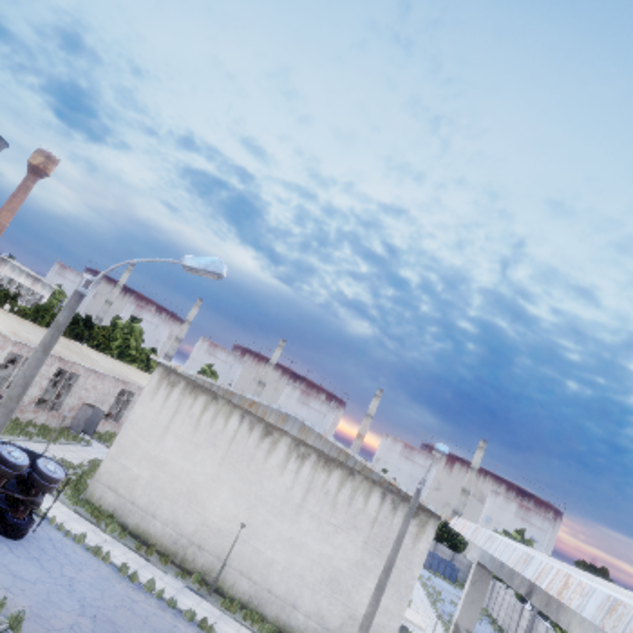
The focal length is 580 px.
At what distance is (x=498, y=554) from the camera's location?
991 cm

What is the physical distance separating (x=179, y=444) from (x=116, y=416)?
28.8 meters

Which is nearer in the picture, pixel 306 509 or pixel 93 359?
pixel 306 509

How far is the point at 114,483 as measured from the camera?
31384mm

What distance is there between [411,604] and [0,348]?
139 ft

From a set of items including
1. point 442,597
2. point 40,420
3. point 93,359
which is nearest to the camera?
point 40,420

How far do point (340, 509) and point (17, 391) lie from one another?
72.8 feet

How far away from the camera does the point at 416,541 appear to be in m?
29.9

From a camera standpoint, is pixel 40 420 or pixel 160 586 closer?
pixel 160 586

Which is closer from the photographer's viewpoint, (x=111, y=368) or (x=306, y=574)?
(x=306, y=574)

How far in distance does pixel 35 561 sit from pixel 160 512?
925 centimetres

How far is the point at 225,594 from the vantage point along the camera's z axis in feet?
98.2

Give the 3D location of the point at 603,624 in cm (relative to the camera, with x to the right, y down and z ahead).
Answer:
(244, 258, 571)

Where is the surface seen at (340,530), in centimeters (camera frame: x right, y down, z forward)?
(101, 999, 3022)

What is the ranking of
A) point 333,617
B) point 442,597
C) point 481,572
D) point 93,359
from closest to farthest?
point 481,572
point 333,617
point 93,359
point 442,597

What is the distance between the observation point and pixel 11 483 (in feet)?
75.3

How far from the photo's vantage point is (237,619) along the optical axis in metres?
28.0

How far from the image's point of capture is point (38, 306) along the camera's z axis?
64.2 m

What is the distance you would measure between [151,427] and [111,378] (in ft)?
67.4

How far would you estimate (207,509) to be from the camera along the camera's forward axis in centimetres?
3083

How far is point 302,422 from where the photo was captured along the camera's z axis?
31467mm

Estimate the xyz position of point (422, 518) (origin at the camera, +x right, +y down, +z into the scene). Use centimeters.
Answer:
(489, 928, 3013)

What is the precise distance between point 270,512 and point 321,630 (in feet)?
17.5
